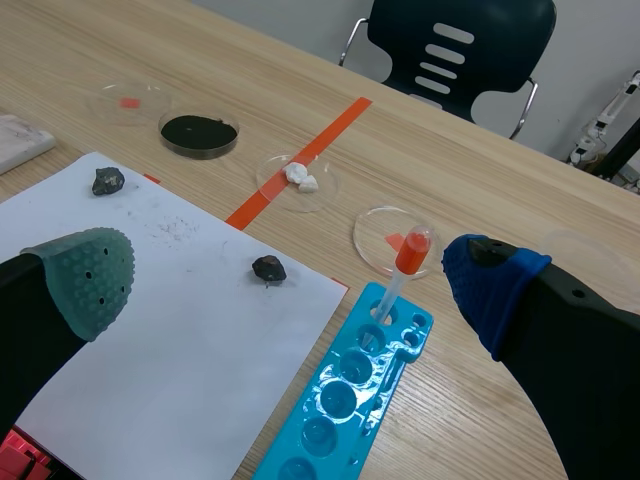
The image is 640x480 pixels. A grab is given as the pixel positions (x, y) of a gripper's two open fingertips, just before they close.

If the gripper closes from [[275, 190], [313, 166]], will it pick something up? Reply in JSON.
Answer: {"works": true}

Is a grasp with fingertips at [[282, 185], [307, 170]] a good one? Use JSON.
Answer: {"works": true}

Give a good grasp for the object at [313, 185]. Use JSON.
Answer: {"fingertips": [[286, 189], [311, 173]]}

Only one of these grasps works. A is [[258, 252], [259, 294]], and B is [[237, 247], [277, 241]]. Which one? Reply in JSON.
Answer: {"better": "A", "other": "misses"}

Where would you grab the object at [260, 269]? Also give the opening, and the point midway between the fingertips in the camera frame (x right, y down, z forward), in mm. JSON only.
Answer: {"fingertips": [[239, 269], [296, 276]], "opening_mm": 50, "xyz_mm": [-50, 31, 340]}

